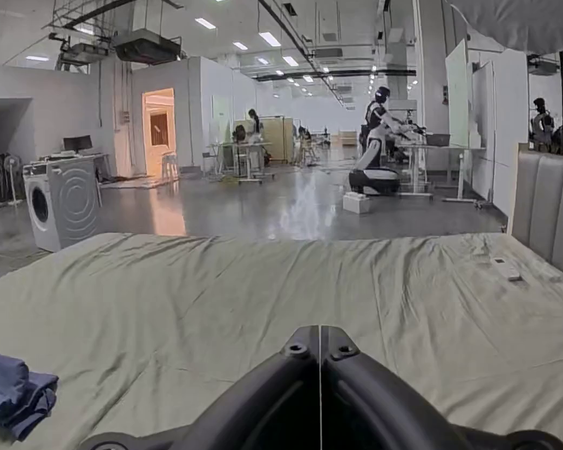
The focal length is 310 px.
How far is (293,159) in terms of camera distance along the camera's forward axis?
747.9 centimetres

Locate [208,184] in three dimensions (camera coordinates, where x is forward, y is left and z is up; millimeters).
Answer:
(6030, 1485, 787)

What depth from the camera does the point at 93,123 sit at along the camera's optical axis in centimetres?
683.4

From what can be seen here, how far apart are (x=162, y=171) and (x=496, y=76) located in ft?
21.747

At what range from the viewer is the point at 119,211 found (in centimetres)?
427.2

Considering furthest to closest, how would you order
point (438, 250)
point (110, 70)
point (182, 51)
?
1. point (182, 51)
2. point (110, 70)
3. point (438, 250)

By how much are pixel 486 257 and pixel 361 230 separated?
76.37 inches

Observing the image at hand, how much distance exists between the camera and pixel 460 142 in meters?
3.440

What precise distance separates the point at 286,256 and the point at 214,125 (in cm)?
701.6

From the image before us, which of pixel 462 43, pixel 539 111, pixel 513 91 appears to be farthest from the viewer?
pixel 539 111

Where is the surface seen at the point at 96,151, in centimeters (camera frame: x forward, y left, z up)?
(698.3, 487.3, 178.9)

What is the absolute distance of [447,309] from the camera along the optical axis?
654mm

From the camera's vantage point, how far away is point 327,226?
9.950ft

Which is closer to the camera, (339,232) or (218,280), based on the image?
(218,280)

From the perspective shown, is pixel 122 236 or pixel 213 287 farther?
pixel 122 236

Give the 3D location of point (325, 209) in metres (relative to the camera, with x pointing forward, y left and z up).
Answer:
(3.739, -0.537, 0.194)

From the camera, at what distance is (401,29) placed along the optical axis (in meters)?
5.998

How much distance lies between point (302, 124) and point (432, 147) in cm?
437.2

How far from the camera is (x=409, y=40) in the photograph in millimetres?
6130

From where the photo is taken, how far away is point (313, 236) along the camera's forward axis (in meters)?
2.776

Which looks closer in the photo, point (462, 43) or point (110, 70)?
point (462, 43)

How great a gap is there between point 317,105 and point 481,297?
7.328 metres

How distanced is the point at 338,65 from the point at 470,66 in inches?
186.66
